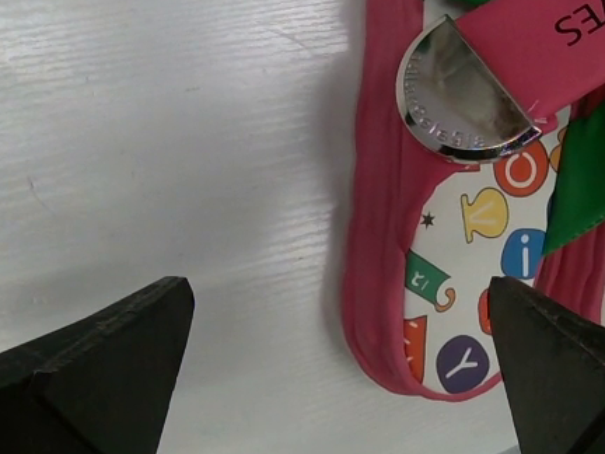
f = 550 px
Question: Depth of the surface at [541, 11] from the viewer?
Answer: approximately 16.5 cm

Question: Depth of the surface at [282, 373] from the viewer?
Answer: approximately 23.8 cm

Question: Camera distance of the surface at [59, 163]?
Answer: approximately 19.7 cm

Question: Let me know the depth of the surface at [3, 345].
Answer: approximately 20.3 cm

Question: Straight-line distance, the surface at [577, 174] to the surface at [311, 90]?
Answer: approximately 11.2 cm

Question: Guess how far the surface at [311, 90] is from the lens.
Answer: approximately 21.7 cm

Question: Tell me the distance from the viewpoint to the surface at [84, 222].
Answer: approximately 20.3 cm

